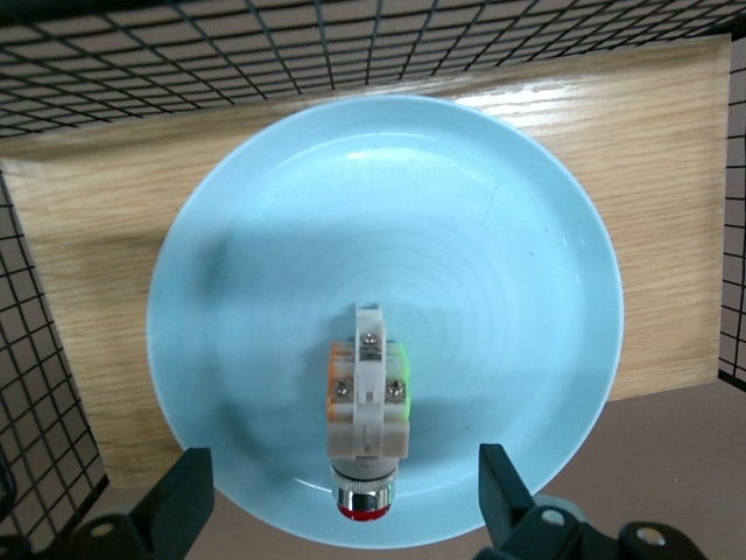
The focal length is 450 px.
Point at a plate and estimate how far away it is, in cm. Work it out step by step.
Pixel: (415, 207)
Opposite edges: (147, 322), (621, 322)
Size in the image = 621 - 147 = 474 px
Actual size ≈ 18.6 cm
Distance = focal length * actual size / size in the image = 450 * 18.6 / 474 = 17.7 cm
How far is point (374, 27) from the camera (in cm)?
10.9
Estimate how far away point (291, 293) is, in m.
0.185
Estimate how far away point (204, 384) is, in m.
0.184
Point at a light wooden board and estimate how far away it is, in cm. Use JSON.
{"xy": [633, 119], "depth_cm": 18.2}
